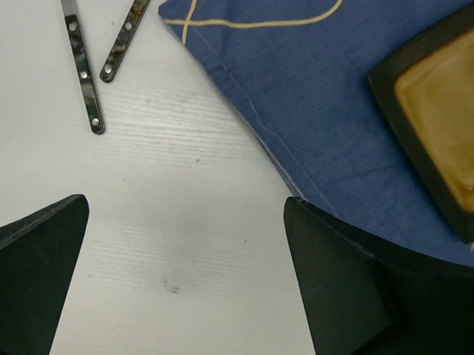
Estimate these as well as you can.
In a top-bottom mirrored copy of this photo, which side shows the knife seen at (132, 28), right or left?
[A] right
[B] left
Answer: B
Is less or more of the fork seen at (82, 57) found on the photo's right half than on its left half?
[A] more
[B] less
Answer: B
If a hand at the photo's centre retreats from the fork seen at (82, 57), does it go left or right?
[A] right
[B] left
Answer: A
